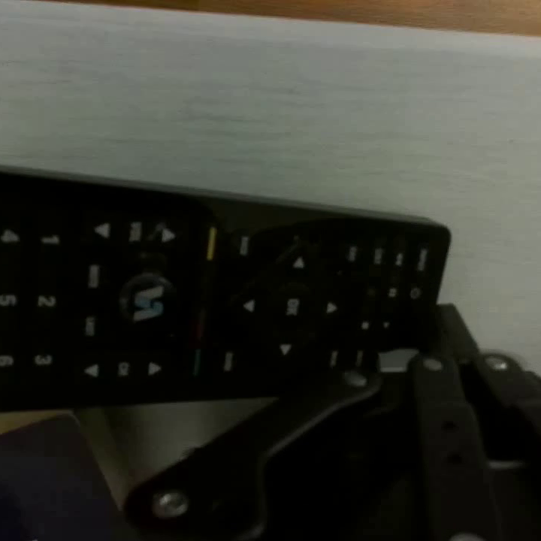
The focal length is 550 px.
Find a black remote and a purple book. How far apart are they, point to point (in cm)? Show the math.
Black remote: at (101, 294), depth ≈ 14.1 cm
Purple book: at (10, 489), depth ≈ 15.4 cm
Offset across the image ≈ 6.3 cm
Depth offset = 15.4 - 14.1 = 1.3 cm
Total distance = √(offset across the image² + depth offset²) = √(6.3² + 1.3²) = 6.4 cm
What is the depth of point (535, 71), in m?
0.183
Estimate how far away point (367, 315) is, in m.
0.165
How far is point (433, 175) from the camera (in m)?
0.185
